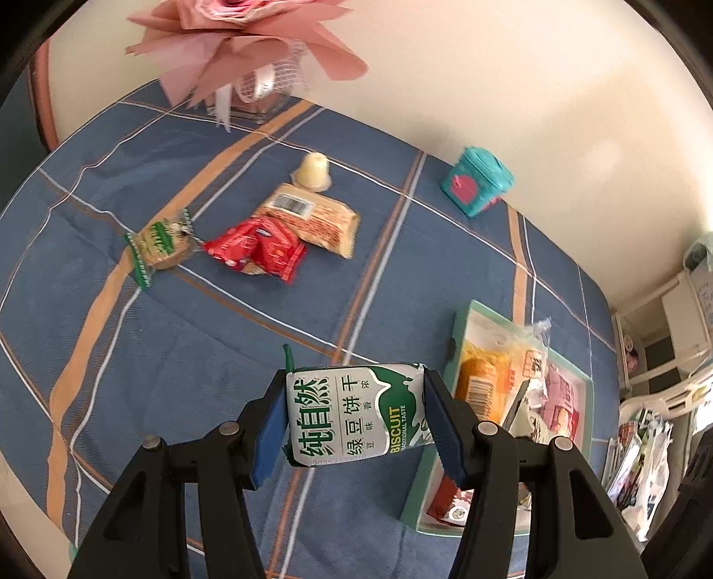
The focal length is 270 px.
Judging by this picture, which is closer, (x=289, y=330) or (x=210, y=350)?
(x=210, y=350)

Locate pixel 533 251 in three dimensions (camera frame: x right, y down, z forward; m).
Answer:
(0.321, -0.099, 0.414)

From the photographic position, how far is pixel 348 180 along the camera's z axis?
0.32 metres

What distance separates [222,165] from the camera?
0.900 ft

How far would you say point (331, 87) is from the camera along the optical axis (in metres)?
0.37

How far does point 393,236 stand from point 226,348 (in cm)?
21.3

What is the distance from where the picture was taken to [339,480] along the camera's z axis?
18.7 centimetres

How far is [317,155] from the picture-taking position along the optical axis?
277 millimetres

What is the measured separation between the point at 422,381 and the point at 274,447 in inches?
2.58

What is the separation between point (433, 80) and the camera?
313 mm

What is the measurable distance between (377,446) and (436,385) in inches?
1.37

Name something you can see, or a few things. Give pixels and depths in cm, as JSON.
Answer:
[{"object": "green biscuit packet", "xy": [357, 412], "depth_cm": 10.2}, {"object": "snack tray", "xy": [461, 321], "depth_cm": 26.6}]

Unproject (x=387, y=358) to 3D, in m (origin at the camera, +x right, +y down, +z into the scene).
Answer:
(0.029, 0.047, 0.246)

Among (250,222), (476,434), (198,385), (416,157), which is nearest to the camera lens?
(476,434)

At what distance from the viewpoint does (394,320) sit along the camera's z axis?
0.867 feet

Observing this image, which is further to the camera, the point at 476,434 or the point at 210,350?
the point at 210,350

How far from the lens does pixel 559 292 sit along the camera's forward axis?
1.291 ft

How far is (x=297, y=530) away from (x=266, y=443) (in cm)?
16.0
